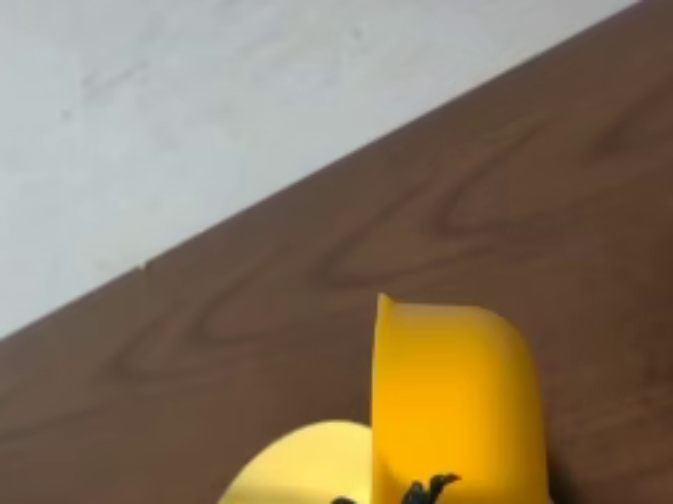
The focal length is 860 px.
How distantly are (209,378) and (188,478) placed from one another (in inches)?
2.84

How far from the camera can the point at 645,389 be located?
1.208 feet

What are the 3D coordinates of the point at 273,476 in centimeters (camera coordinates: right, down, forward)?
(-2.7, 9.8, 37.1)

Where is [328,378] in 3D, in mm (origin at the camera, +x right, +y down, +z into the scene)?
(-4, 74, 499)

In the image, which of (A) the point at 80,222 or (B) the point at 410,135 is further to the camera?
(A) the point at 80,222

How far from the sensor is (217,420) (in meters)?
0.542

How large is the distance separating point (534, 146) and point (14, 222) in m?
0.419

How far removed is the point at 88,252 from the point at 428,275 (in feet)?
1.096

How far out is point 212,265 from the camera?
2.136 feet

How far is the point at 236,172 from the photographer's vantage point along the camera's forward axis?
0.638m

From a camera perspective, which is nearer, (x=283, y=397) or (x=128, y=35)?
(x=283, y=397)

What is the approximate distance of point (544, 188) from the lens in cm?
47.8

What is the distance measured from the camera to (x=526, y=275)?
44.9 centimetres

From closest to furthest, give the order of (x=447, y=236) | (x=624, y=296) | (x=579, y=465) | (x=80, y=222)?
(x=579, y=465) < (x=624, y=296) < (x=447, y=236) < (x=80, y=222)

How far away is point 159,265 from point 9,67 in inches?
7.70

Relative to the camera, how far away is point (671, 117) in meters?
0.452

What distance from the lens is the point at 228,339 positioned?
1.912 feet

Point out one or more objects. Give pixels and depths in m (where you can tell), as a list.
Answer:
- bright yellow scoop [457, 431]
- white wall [188, 48]: 0.560 m
